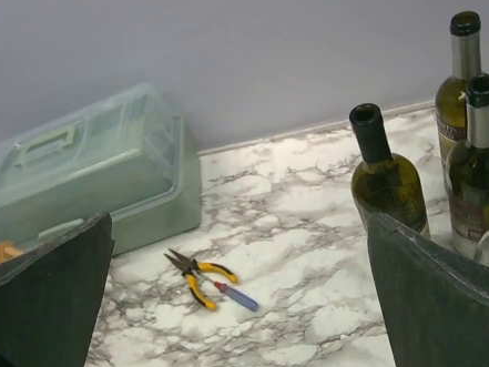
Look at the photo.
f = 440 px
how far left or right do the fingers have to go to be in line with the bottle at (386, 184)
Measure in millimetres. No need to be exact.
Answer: right 142 millimetres
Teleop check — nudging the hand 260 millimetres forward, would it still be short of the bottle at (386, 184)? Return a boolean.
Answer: false
